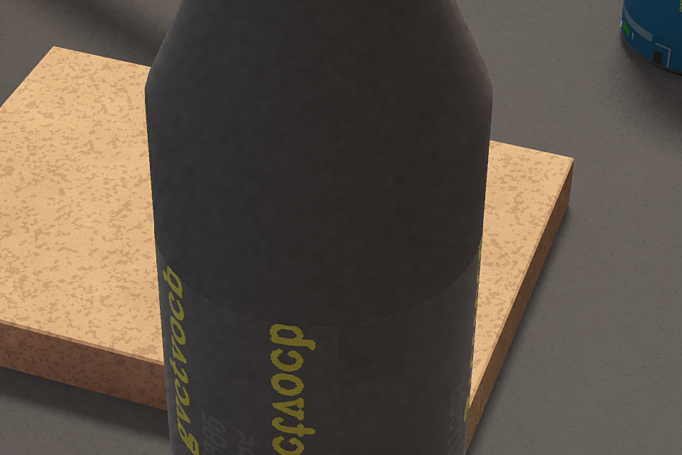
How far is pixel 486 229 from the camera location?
608 millimetres

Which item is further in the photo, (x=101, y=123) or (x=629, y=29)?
(x=629, y=29)

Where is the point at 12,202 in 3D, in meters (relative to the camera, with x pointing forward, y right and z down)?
(0.617, -0.115, -0.009)

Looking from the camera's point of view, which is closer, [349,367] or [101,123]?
[349,367]

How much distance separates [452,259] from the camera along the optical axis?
0.386 m

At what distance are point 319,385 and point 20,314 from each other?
207mm

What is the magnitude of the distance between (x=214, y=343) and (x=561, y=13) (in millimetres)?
398

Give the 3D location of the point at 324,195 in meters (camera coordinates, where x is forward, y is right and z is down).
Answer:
(0.357, -0.003, -0.006)

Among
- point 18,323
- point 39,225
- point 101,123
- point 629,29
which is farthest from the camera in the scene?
point 629,29

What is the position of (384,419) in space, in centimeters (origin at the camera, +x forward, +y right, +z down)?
(40.3, 1.0, 4.4)

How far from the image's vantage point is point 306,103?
0.352 m

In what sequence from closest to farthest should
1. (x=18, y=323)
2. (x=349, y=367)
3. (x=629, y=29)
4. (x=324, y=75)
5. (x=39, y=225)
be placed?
(x=324, y=75)
(x=349, y=367)
(x=18, y=323)
(x=39, y=225)
(x=629, y=29)

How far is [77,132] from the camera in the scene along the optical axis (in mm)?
649

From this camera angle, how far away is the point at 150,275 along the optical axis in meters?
0.588

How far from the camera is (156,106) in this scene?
37.5cm

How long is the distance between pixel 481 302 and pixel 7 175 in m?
0.177

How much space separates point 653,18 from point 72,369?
28.2 cm

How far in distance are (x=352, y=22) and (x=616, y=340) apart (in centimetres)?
27.6

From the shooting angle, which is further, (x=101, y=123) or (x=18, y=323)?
(x=101, y=123)

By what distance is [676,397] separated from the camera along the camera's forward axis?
0.577 meters

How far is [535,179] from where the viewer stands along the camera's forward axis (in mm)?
630

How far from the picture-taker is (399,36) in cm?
35.4

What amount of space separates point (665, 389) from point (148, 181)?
19.3 centimetres
